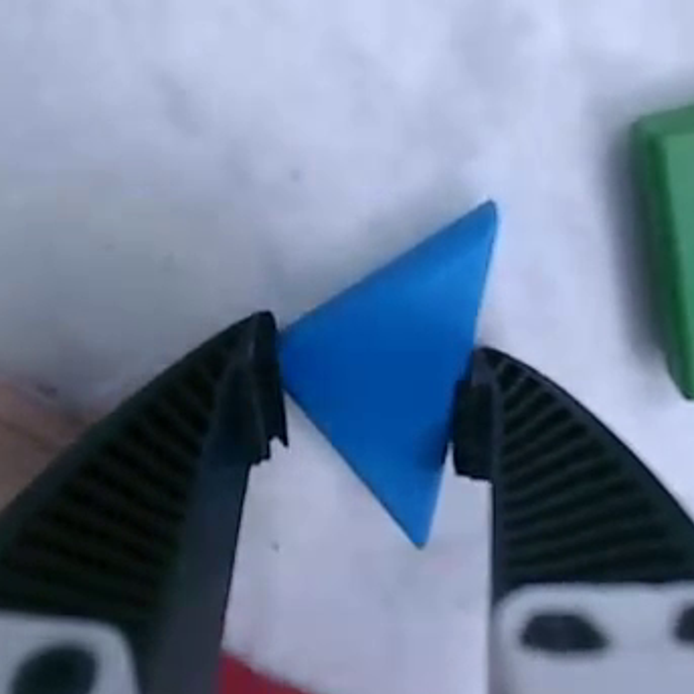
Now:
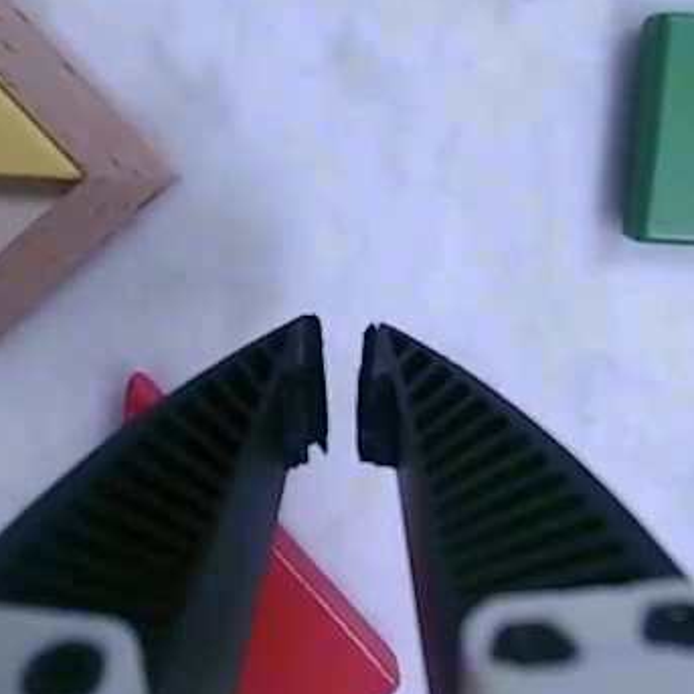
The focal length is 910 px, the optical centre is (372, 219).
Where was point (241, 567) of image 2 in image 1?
on the gripper
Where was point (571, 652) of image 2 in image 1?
on the gripper
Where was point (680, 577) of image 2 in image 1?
on the gripper
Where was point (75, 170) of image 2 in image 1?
hidden
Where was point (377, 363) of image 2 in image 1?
on the gripper
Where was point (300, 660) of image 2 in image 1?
out of view
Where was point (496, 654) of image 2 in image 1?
on the gripper
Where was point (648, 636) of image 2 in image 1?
on the gripper
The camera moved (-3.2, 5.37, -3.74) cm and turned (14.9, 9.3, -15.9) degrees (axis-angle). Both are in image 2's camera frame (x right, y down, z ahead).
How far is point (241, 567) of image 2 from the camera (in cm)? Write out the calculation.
Same point in image 1: it moves with the camera, so can't triangulate
Depth by eye ≈ 10.0 cm
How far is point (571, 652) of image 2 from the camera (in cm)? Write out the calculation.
Same point in image 1: it moves with the camera, so can't triangulate
Depth by eye ≈ 7.3 cm
